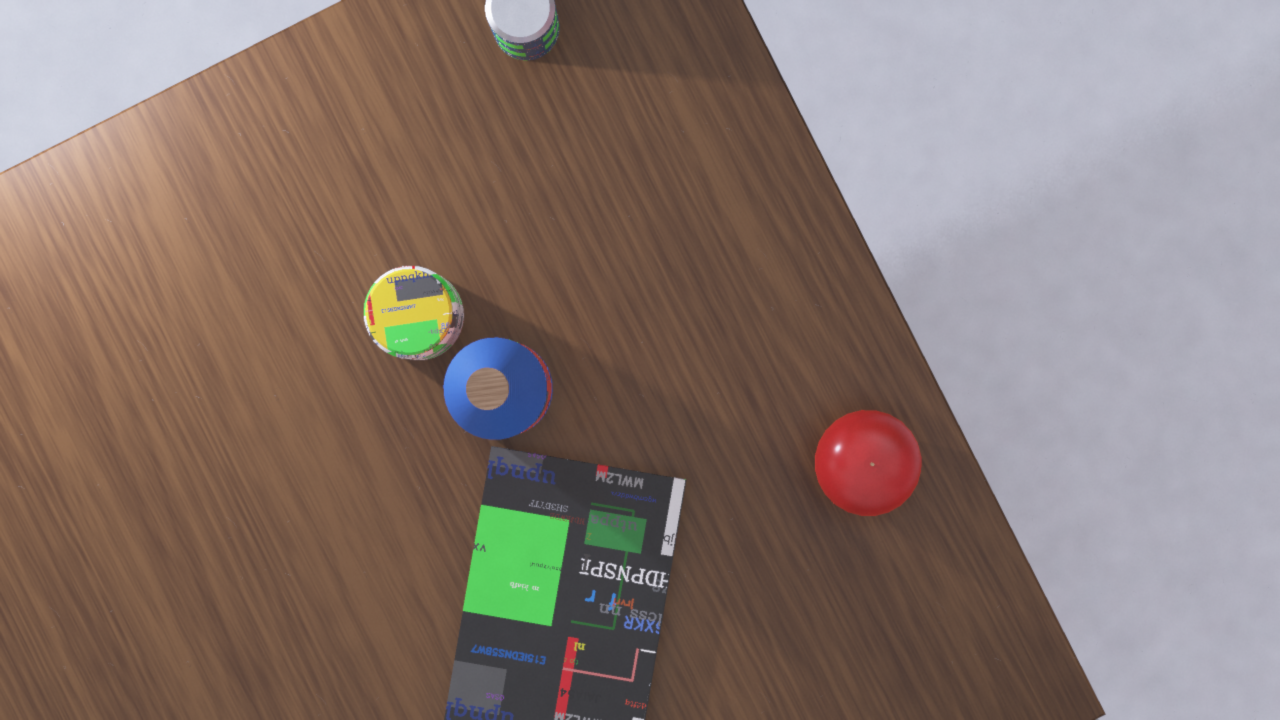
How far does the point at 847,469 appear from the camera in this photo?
2.39 metres

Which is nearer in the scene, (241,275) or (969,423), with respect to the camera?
(241,275)

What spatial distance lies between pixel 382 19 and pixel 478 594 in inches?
18.44

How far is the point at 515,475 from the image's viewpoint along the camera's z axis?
8.024ft

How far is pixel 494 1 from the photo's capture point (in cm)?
233.4

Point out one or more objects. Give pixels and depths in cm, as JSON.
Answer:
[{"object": "jar", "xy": [413, 313], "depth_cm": 234.8}, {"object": "bottle", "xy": [497, 388], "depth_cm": 216.5}]

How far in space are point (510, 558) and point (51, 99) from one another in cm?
107.1

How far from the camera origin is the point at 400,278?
234.8 centimetres

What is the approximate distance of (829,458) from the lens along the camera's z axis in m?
2.40

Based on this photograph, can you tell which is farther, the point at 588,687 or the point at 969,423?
the point at 969,423

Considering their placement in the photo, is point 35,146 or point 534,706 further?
point 35,146

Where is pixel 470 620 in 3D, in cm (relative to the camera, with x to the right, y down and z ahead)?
(-13.5, 20.8, 244.5)

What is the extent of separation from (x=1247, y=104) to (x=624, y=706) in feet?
3.91

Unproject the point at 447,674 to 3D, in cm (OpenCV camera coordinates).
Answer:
(-15.5, 25.3, 246.4)

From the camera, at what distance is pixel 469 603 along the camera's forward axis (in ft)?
8.02

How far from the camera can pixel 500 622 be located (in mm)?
2445

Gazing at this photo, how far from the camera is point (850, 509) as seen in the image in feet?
7.91

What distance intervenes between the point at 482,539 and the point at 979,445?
95.7cm
